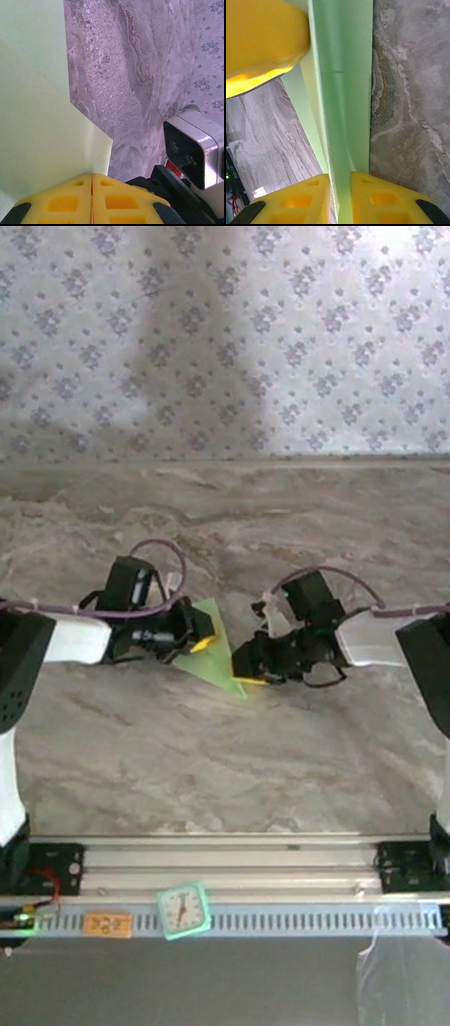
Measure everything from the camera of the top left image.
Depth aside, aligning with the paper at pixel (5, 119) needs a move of 3.0 centimetres to the left and 4.2 centimetres up.
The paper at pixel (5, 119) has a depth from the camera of 6.5 centimetres.
